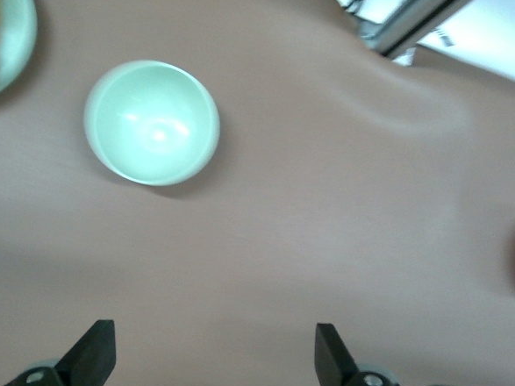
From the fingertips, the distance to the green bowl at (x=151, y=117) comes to 31.9 cm.
